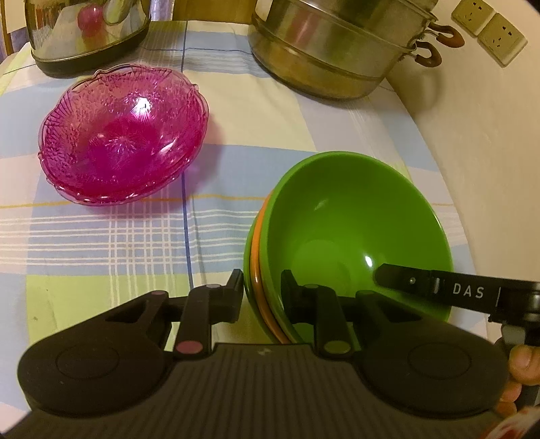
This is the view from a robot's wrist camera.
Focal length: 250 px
Prompt: Find the depth of the point at (282, 332).
1: 6.8 centimetres 2: 19.2 centimetres 3: 32.2 centimetres 4: 11.5 centimetres
Response: 4

Prompt: Could you figure out which of the steel steamer pot at (334, 51) and the point at (412, 163) is farther away?
1: the steel steamer pot at (334, 51) 2: the point at (412, 163)
Response: 2

Prompt: At what distance from the camera does the point at (402, 257) appear?
1: 12.0 centimetres 2: 7.5 centimetres 3: 19.1 centimetres
Response: 3

Prompt: Roughly how far is the steel steamer pot at (334, 51) from the point at (204, 14) in the actual scene?
1: 18.3 centimetres 2: 54.9 centimetres 3: 31.7 centimetres
Response: 3

Prompt: What's nearer the camera in this picture, the point at (122, 33) or the point at (204, 14)?
1: the point at (204, 14) 2: the point at (122, 33)
Response: 2

Prompt: How far are the point at (116, 286) and the point at (282, 332) from each other?
1: 24.6 centimetres 2: 37.3 centimetres 3: 16.2 centimetres
Response: 3

Prompt: distance camera the point at (116, 286)
1: 41.8 centimetres 2: 9.0 centimetres 3: 90.1 centimetres 4: 19.4 centimetres
Response: 4

